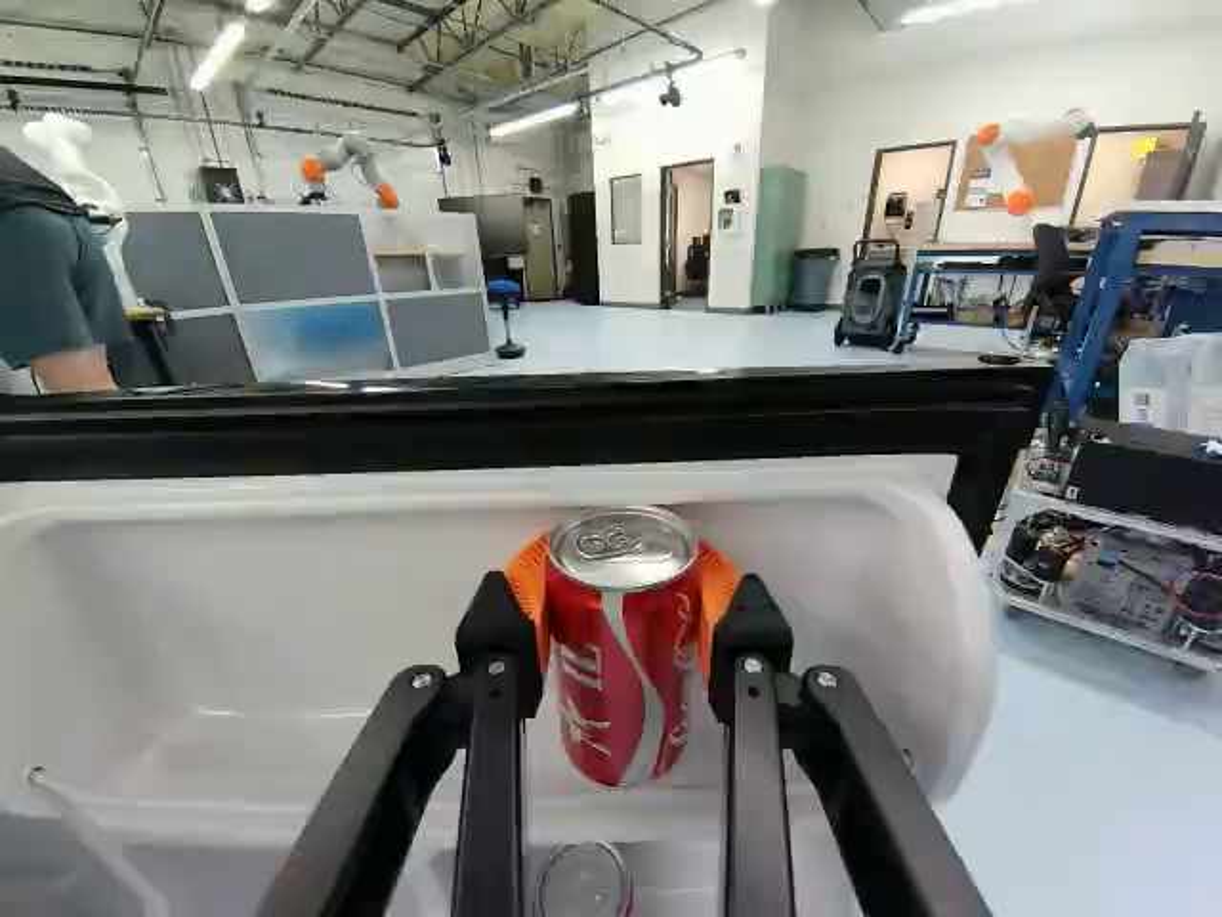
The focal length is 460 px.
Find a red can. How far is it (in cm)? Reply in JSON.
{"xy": [629, 660], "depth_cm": 14.3}
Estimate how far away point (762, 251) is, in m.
6.495
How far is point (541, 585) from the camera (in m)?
0.146
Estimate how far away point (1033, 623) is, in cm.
114.4
